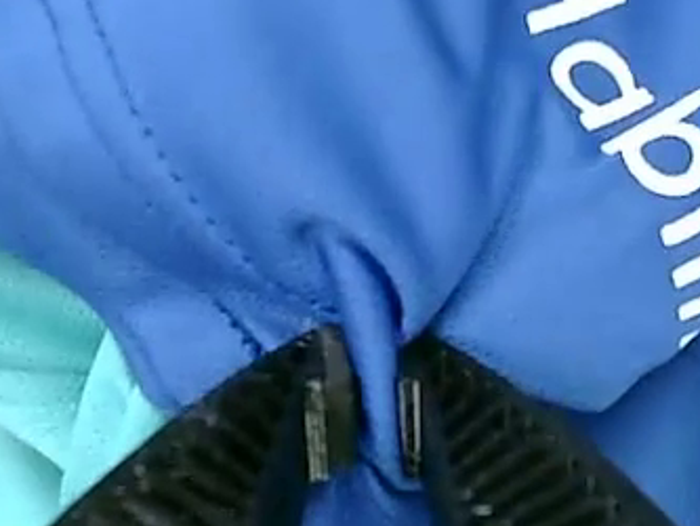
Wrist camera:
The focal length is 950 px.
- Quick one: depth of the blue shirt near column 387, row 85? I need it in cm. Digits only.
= 13.0
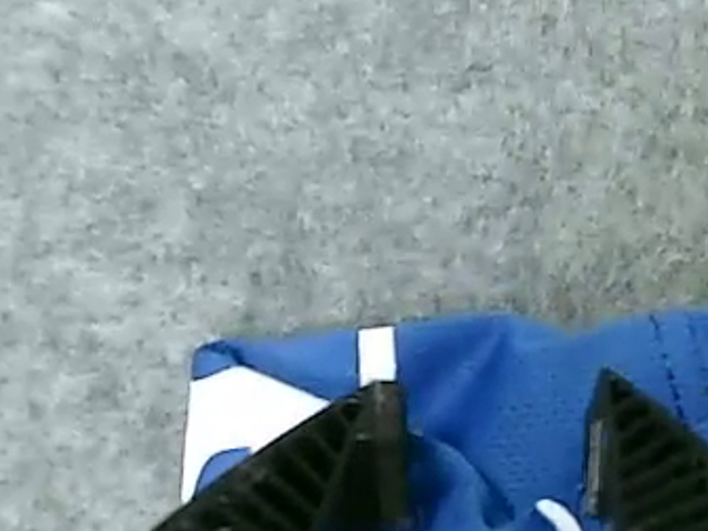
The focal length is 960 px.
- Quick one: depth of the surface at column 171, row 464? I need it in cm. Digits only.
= 13.8
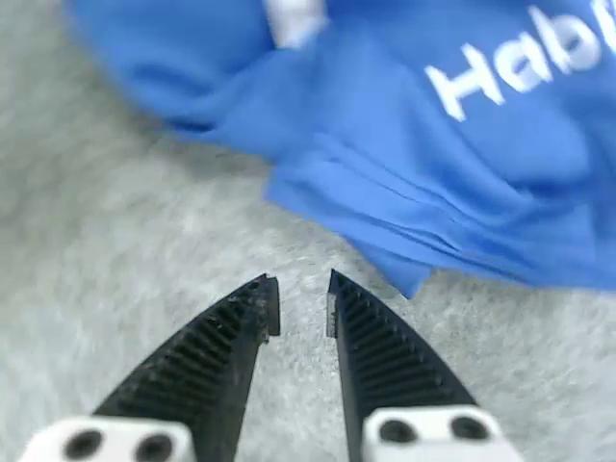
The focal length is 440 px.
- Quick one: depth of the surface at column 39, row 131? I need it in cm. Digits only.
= 16.2
